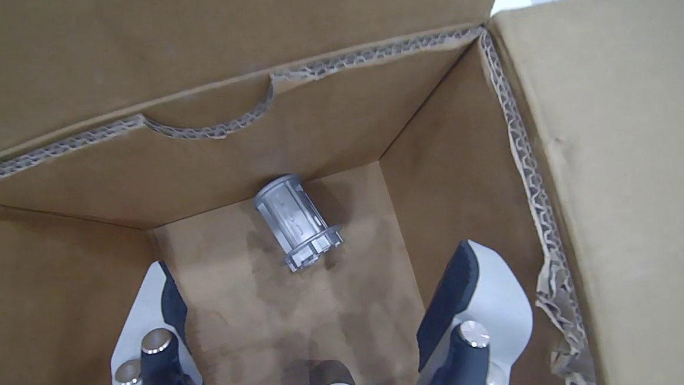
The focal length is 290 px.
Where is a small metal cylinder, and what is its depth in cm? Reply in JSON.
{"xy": [289, 212], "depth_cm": 20.6}
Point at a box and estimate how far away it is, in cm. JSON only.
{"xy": [150, 78], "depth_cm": 9.3}
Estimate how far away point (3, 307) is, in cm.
11.8
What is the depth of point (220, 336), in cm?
24.3
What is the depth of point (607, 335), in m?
0.102
